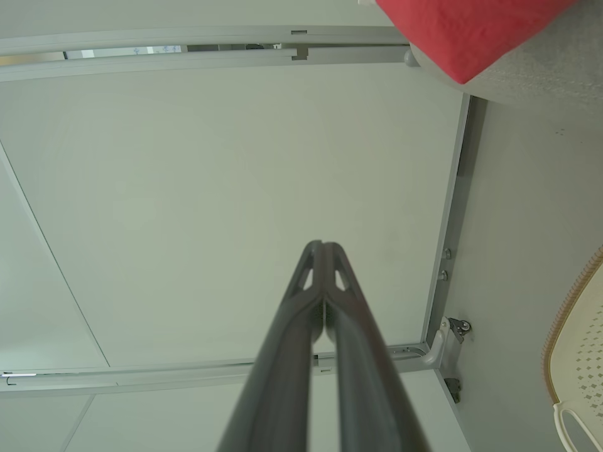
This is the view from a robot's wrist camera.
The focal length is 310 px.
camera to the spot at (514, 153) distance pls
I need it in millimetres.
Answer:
Estimated at 677 millimeters.
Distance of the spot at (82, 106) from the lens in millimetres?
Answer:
About 743 millimeters.
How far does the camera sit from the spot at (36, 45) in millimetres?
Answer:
Looks like 681 millimeters.
